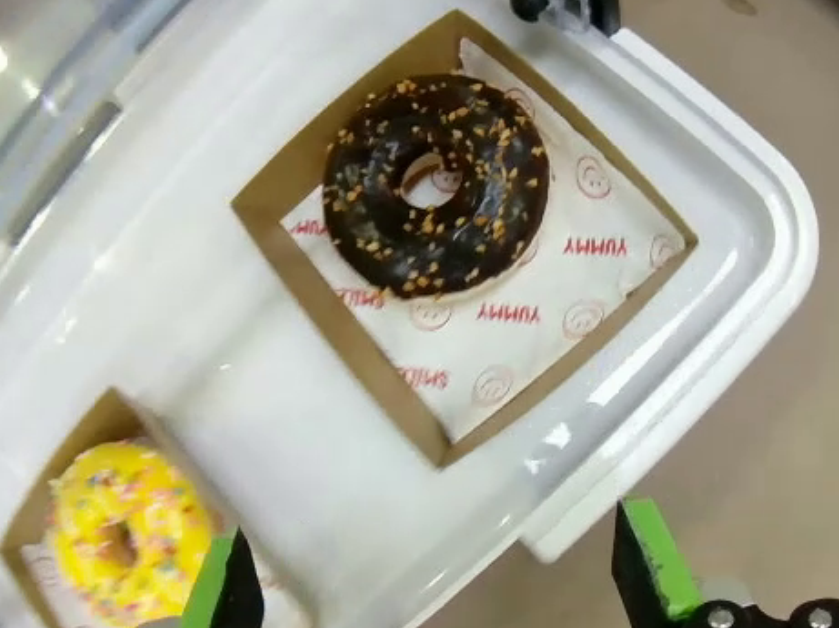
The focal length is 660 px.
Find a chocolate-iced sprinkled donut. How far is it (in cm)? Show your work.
Position in the image: (412, 252)
Edges: (322, 199), (548, 169)
Apparent size = √((548 − 322)² + (199 − 169)²) = 228 px
Actual size ≈ 9.0 cm
Distance from the camera = focal length × actual size / apparent size = 660 × 9.0 / 228 = 26.1 cm
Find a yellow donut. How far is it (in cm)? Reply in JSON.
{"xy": [130, 521], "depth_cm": 26.2}
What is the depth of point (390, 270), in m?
0.249
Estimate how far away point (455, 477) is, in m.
0.263
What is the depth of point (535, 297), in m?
0.264
